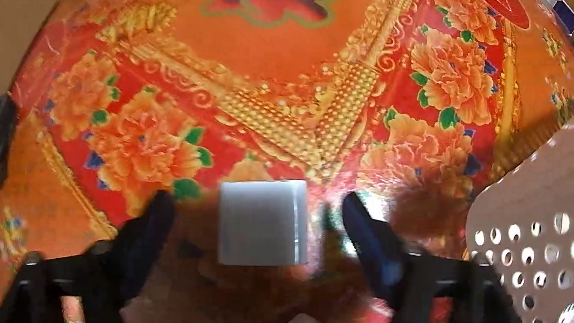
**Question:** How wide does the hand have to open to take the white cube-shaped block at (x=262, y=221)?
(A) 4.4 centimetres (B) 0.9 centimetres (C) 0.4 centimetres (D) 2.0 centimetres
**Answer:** (A)

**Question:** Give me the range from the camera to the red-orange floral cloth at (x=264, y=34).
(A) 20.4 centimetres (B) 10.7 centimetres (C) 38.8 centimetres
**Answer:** (A)

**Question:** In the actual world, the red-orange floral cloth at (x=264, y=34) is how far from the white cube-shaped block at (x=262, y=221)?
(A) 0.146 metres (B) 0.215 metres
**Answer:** (A)

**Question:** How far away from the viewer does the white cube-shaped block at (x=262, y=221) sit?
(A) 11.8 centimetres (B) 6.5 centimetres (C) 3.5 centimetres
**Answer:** (A)

